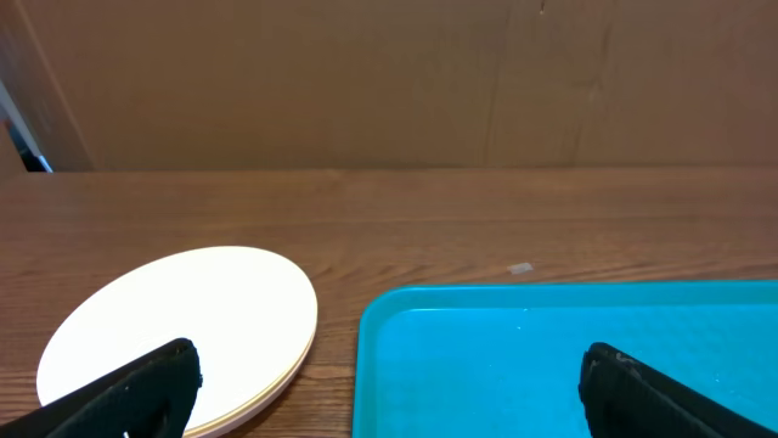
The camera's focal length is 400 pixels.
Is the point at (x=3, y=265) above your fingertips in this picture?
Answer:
Yes.
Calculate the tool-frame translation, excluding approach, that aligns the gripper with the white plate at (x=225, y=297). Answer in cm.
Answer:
It's 14.7cm left and 14.2cm down in the gripper's frame.
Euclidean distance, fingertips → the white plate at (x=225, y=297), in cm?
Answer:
Looks like 29.4cm.
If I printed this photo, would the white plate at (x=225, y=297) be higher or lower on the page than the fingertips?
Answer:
The white plate at (x=225, y=297) is higher in the photo.
